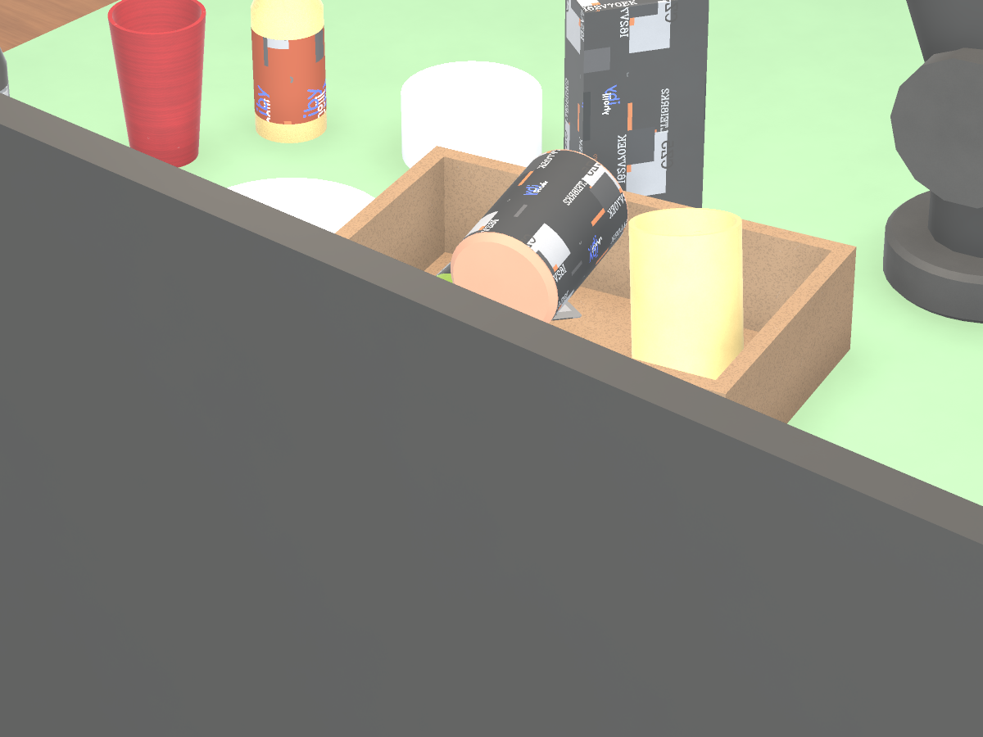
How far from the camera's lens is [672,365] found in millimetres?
2075

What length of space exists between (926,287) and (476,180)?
303 mm

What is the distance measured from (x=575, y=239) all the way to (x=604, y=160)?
5.41 inches

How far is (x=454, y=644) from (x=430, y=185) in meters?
0.90

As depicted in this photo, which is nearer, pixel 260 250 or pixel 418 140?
pixel 260 250

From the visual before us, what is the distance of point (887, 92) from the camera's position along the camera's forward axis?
2.50m

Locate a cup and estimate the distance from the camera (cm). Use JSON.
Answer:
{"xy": [160, 74], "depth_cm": 235.2}

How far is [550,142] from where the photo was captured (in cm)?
243.2

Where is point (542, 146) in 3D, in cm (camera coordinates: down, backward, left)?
(-15.8, -242.6, -3.6)

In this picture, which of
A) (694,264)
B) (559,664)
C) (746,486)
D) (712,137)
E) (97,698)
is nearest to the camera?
(746,486)

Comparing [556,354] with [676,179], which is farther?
[676,179]

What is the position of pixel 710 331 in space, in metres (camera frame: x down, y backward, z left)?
(-0.023, -2.070, -0.133)

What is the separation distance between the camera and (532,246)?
207.9cm

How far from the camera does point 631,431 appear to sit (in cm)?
125.3

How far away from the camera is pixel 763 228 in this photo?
2.17m

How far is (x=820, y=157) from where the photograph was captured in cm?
241.2

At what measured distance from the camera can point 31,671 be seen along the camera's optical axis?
158.7 centimetres

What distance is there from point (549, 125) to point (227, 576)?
3.429 ft
